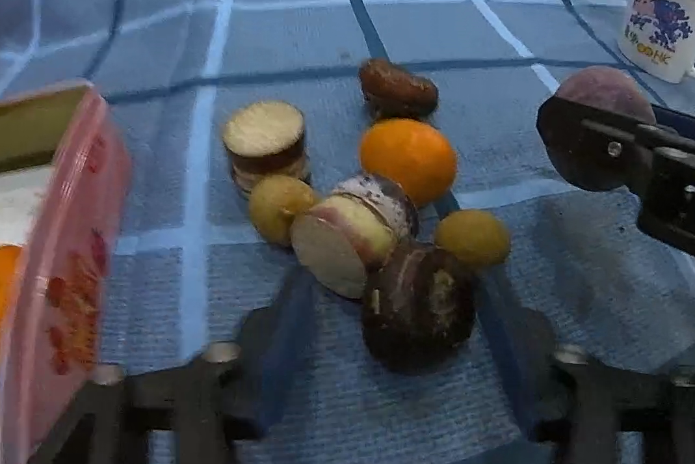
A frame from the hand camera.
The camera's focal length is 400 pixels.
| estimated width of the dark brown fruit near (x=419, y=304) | 0.04 metres |
